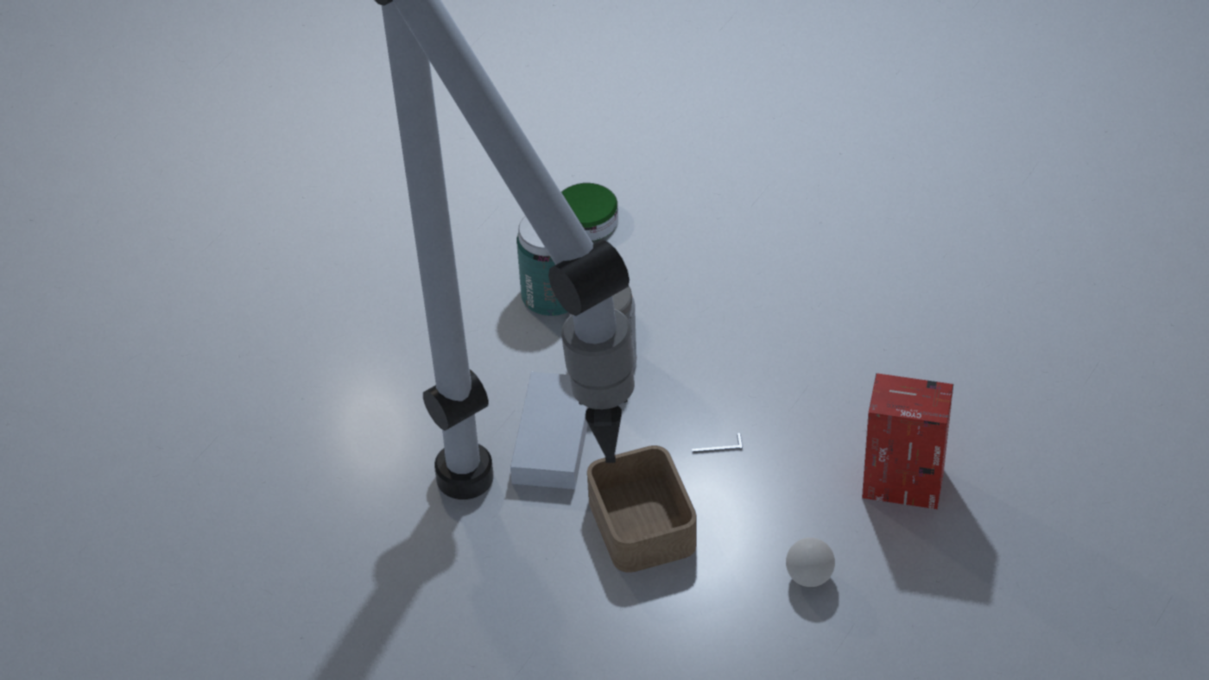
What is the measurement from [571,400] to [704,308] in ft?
0.821

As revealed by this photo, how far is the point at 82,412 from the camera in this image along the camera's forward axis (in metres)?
2.969

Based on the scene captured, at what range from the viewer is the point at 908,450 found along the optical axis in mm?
2751

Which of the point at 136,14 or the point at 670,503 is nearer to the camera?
the point at 670,503

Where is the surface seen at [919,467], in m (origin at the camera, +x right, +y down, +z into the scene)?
(0.367, 0.149, 2.769)

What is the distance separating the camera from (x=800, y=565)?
2711mm

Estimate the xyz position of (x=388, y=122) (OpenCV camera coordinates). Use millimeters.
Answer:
(-303, -304, 3319)

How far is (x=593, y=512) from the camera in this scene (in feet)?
9.257

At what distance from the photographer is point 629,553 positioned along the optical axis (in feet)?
9.000

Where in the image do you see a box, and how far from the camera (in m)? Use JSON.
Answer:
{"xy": [907, 440], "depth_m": 2.740}

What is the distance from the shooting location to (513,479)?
285.9 centimetres

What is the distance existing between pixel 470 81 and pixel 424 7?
0.284 feet

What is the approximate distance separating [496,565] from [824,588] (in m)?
0.383

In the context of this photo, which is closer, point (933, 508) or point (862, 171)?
point (933, 508)

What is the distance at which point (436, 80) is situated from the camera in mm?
3378

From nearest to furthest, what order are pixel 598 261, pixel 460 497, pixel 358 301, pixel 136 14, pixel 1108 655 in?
pixel 598 261 → pixel 1108 655 → pixel 460 497 → pixel 358 301 → pixel 136 14

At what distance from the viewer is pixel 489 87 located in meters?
2.284

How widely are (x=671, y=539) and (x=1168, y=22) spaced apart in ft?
3.953
